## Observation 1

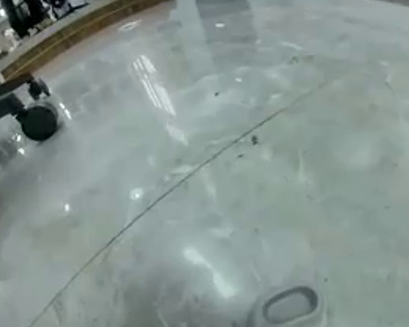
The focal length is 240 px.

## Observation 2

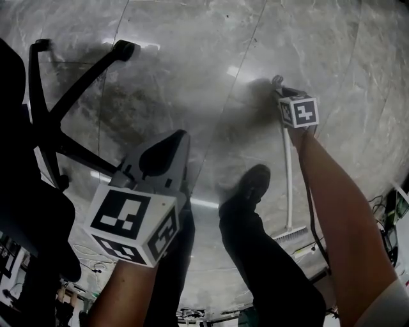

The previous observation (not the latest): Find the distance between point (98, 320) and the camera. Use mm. 131 millimeters.
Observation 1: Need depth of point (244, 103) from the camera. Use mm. 267 millimeters.
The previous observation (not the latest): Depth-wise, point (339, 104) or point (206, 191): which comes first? Point (206, 191).
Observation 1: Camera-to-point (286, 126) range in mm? 214 millimeters.
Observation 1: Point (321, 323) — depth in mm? 87 millimeters.
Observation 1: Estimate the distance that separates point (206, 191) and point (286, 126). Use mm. 96 millimeters.
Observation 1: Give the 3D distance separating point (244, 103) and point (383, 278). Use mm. 220 millimeters.
